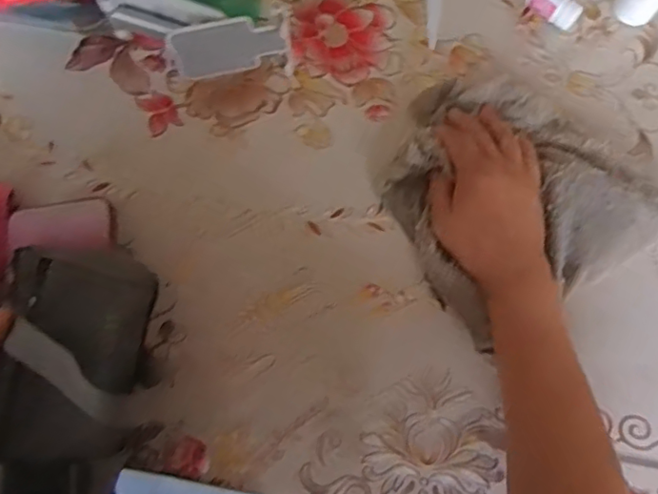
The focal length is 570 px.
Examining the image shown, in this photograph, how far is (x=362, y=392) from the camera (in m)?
0.429

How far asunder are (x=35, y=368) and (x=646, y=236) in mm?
456

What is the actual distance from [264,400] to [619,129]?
1.247 ft

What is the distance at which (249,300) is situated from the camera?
45.3 centimetres

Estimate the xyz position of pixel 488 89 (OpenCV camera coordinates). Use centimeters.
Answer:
(13.7, -13.5, 48.4)

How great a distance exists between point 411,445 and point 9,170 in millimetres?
391

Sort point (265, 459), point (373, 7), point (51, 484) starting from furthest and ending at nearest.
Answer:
point (373, 7)
point (265, 459)
point (51, 484)

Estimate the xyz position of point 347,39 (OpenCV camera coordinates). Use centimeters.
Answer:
(1.7, -18.8, 51.9)

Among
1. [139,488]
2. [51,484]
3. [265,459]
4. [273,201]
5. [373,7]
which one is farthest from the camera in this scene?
[139,488]

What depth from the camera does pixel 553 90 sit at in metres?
0.499

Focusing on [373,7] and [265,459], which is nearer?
[265,459]

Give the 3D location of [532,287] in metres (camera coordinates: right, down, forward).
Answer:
(0.141, 0.028, 0.386)

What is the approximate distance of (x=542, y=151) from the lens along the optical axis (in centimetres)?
46.6

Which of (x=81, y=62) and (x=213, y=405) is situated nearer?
(x=213, y=405)

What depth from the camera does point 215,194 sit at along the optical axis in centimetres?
47.1

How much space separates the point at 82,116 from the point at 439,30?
0.325 meters

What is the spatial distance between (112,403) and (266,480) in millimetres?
131

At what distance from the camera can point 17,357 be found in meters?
0.367

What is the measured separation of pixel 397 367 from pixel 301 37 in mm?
303

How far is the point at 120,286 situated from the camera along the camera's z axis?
369 millimetres

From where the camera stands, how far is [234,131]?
0.491 m

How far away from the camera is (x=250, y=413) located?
427 mm

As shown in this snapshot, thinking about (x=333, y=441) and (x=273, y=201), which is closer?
(x=333, y=441)
